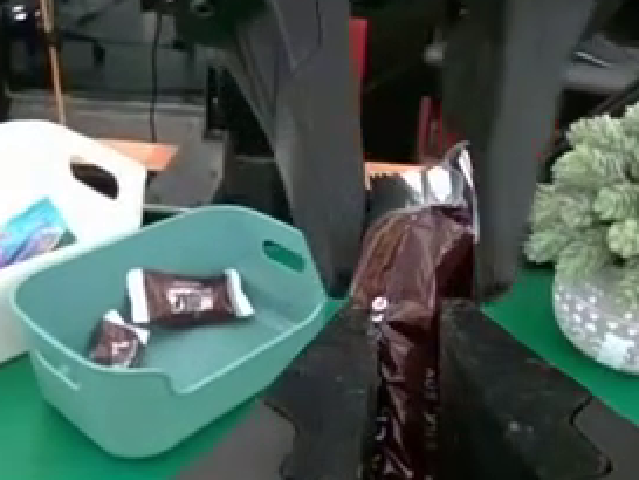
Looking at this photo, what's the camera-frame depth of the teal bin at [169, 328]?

~16.8 in

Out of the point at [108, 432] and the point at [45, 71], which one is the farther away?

The point at [45, 71]

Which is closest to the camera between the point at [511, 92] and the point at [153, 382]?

The point at [511, 92]

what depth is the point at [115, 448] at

~13.3 in

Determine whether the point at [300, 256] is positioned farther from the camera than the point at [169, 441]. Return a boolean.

True

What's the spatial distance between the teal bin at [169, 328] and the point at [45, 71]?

~89.2 in

